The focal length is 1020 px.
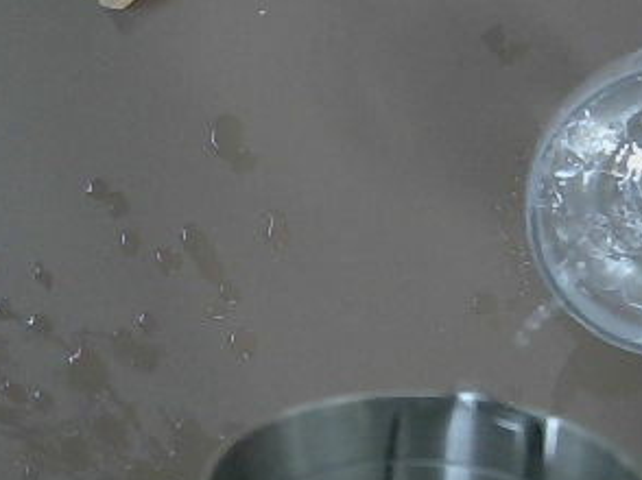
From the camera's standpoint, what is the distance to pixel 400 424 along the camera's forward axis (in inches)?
9.55

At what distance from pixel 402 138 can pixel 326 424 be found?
215mm

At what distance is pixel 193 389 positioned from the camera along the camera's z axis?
486 mm

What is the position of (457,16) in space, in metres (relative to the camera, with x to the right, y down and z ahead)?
(0.056, -0.092, 0.420)

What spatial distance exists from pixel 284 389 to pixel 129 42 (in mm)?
177

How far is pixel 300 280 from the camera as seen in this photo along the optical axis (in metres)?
0.460

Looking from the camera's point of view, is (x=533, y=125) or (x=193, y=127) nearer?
(x=533, y=125)

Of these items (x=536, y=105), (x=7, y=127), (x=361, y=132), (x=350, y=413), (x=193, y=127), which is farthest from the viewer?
(x=7, y=127)

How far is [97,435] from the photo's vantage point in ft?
1.671

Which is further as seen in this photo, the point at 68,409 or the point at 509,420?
the point at 68,409

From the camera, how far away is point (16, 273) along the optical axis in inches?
20.29

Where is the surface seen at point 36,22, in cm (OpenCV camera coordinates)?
(-13.7, -10.5, 49.3)

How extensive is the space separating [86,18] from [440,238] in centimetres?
19.9

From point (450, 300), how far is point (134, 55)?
18.6cm

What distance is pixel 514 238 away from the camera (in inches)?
16.65

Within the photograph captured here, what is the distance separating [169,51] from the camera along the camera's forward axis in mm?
470

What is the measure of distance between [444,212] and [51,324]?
0.211 metres

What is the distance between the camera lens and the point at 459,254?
1.417ft

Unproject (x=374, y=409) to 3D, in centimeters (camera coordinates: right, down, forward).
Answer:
(1.3, 4.1, 24.2)

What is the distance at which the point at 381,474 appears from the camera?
24.0 centimetres

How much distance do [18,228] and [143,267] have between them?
0.073m

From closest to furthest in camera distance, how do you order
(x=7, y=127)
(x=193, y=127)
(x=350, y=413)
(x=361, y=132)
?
(x=350, y=413) → (x=361, y=132) → (x=193, y=127) → (x=7, y=127)
